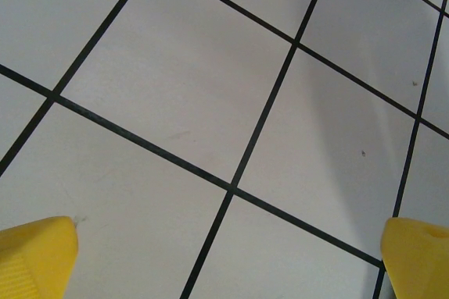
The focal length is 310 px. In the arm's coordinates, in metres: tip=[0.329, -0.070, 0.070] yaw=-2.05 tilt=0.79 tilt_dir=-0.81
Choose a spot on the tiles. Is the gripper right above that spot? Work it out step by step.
Tiles: pixel (171, 72)
Spot straight below the gripper: (187, 222)
Error right in the image: about -0.012 m
Error up in the image: about 0.077 m
Image right, in the arm's axes = (cos(yaw), sin(yaw)) = (cos(-2.05), sin(-2.05)) = (-0.461, -0.887)
Image up, in the arm's axes = (-sin(yaw), cos(yaw)) = (0.887, -0.461)
Move = error right * image right + error up * image up = -0.012 * (-0.461, -0.887) + 0.077 * (0.887, -0.461) = (0.074, -0.025) m
Target = tip + move = (0.329, -0.070) + (0.074, -0.025) = (0.403, -0.095) m
Distance to move = sqrt(0.074^2 + (-0.025)^2) = 0.078 m
Lined up (within 0.02 m)? 0.078 >= 0.02, so no
